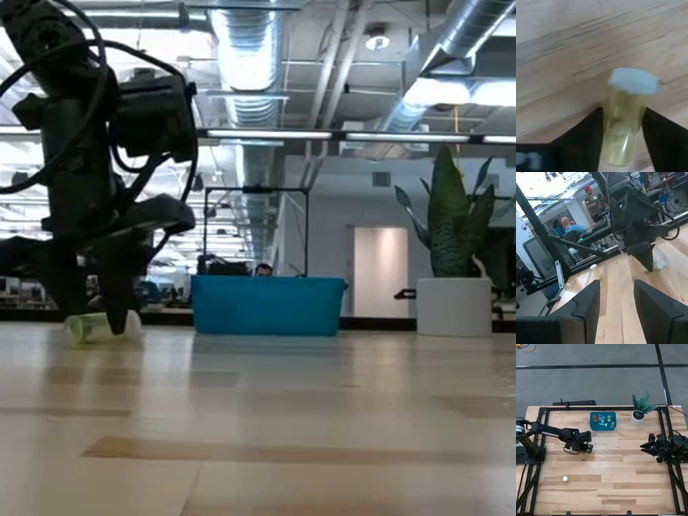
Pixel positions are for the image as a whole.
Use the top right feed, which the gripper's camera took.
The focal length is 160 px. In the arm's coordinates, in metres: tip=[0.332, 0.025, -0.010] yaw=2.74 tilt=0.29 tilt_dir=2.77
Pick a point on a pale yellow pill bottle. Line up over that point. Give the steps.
Pale yellow pill bottle: at (624, 120)
Where the gripper would land: (624, 114)
Offset right in the picture ≈ -0.004 m
Offset up in the picture ≈ 0.003 m
Picture right, in the arm's axes = (cos(yaw), sin(yaw)) = (cos(2.74), sin(2.74)) = (-0.920, 0.391)
Picture up, in the arm's axes = (-sin(yaw), cos(yaw)) = (-0.391, -0.920)
Move = offset right × picture right + offset up × picture up = -0.004 × (-0.920, 0.391) + 0.003 × (-0.391, -0.920) = (0.003, -0.004) m
Target = tip + move = (0.332, 0.025) + (0.003, -0.004) = (0.335, 0.021) m
Length of the move = √(0.003² + (-0.004)²) = 0.005 m
Lined up already (within 0.02 m)? 0.005 < 0.02, so yes
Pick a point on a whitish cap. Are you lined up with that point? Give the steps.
Whitish cap: at (633, 81)
Where the gripper would land: (624, 114)
Offset right in the picture ≈ 0.002 m
Offset up in the picture ≈ 0.027 m
Picture right, in the arm's axes = (cos(yaw), sin(yaw)) = (cos(2.74), sin(2.74)) = (-0.920, 0.391)
Picture up, in the arm's axes = (-sin(yaw), cos(yaw)) = (-0.391, -0.920)
Move = offset right × picture right + offset up × picture up = 0.002 × (-0.920, 0.391) + 0.027 × (-0.391, -0.920) = (-0.012, -0.024) m
Target = tip + move = (0.332, 0.025) + (-0.012, -0.024) = (0.320, 0.001) m
Length of the move = √((-0.012)² + (-0.024)²) = 0.027 m
Lined up (within 0.02 m)? 0.027 ≥ 0.02, so no
